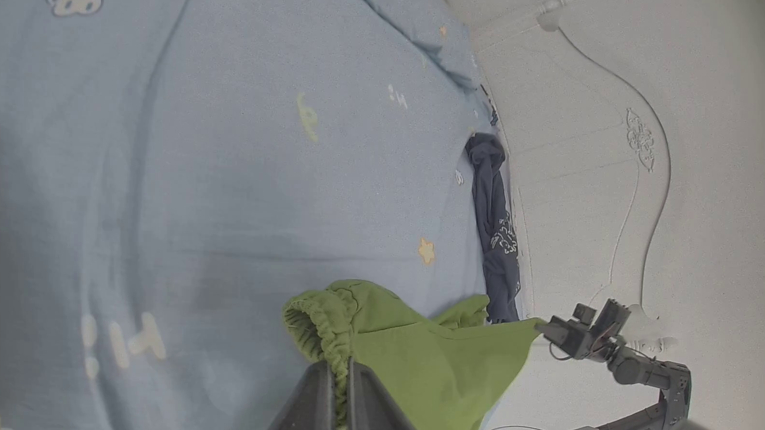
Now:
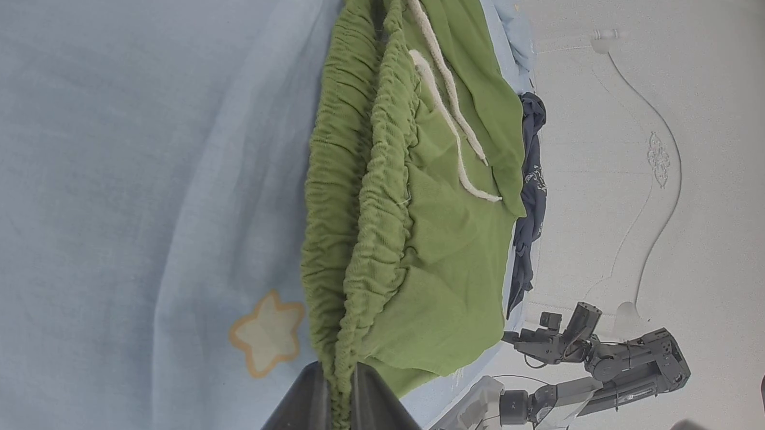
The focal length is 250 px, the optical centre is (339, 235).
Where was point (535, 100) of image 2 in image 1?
[487, 142]
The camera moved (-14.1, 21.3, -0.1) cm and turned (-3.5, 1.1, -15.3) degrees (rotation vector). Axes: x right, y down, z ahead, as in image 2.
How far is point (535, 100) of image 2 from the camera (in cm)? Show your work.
In image 1: (487, 142)
Lens distortion: too large to triangulate
Estimated depth ~ 51.6 cm
